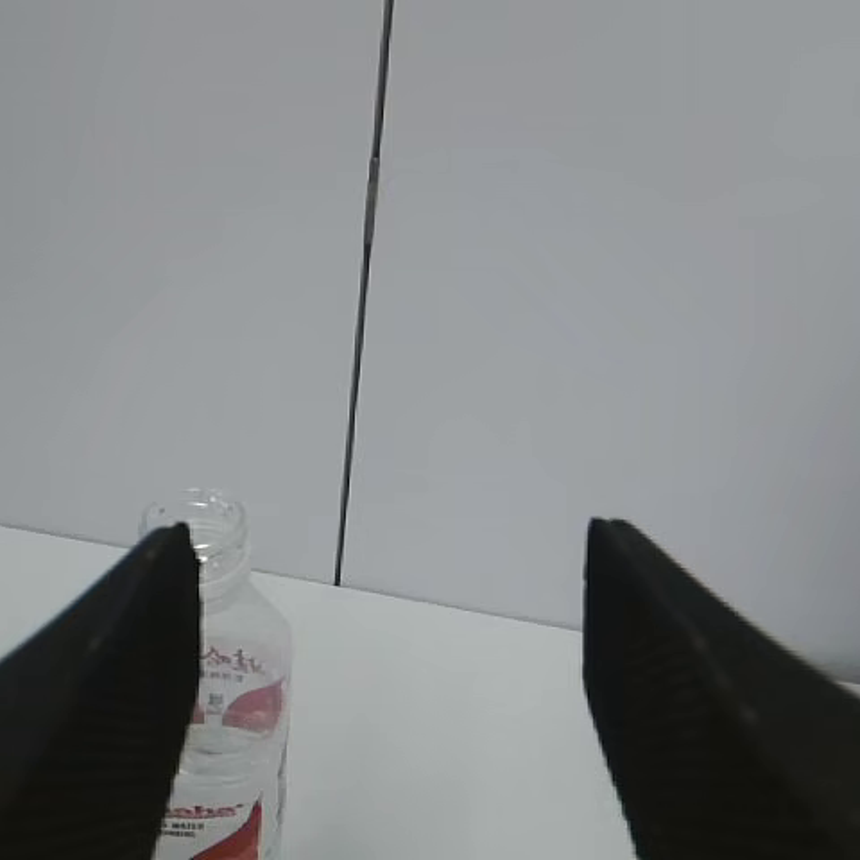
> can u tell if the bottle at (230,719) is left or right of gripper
Left
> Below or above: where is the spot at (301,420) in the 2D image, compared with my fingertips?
Above
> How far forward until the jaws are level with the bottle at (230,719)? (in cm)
9.9cm
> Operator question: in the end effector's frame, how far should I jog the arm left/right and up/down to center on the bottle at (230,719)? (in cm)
4.6cm left, 12.1cm down
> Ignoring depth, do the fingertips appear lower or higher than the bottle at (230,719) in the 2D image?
Higher
